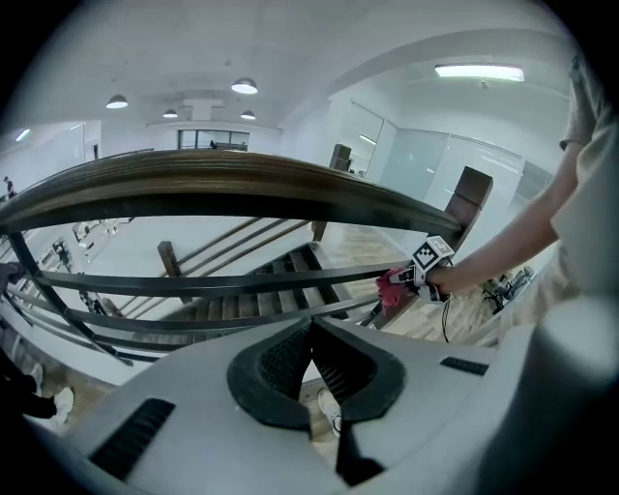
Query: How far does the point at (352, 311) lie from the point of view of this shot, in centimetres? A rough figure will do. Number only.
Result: 124
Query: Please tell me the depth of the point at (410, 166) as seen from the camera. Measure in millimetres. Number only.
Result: 2428
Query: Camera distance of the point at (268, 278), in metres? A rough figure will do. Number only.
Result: 0.31
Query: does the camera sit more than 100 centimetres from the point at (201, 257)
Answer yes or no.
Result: Yes
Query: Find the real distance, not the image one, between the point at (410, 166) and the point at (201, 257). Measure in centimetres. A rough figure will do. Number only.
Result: 401
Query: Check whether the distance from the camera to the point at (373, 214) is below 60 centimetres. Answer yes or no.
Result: Yes
